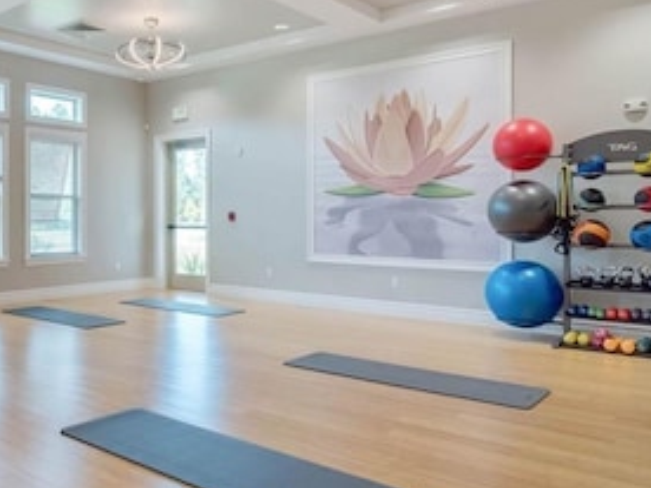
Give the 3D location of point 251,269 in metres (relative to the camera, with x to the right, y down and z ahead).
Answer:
(-1.09, 0.36, 8.76)

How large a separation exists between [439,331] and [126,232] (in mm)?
5020

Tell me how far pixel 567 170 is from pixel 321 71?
10.5ft

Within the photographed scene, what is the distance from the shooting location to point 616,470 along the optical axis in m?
3.26

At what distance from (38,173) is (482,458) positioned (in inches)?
271

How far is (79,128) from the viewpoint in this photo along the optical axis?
8.48 meters

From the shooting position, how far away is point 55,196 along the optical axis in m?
8.25

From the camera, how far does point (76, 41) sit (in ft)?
25.0

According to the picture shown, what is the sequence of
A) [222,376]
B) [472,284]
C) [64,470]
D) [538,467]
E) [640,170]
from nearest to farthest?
1. [64,470]
2. [538,467]
3. [222,376]
4. [640,170]
5. [472,284]

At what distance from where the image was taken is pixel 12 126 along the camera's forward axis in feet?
24.9

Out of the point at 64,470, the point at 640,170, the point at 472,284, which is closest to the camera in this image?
the point at 64,470

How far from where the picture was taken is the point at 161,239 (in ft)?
31.7

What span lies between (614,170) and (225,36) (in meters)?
4.47

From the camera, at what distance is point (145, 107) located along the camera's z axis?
9.66m

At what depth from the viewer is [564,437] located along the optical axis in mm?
3704

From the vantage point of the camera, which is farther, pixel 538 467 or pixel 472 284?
pixel 472 284

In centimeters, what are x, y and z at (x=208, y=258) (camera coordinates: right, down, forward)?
(-175, 21, 909)

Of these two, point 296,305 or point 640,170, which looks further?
point 296,305

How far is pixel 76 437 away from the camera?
3129 mm

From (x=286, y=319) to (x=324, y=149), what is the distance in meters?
2.26

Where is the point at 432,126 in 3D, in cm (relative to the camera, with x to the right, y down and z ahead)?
(108, -130, 735)

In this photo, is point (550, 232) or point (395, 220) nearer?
point (550, 232)

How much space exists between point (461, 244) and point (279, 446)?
4.38 meters
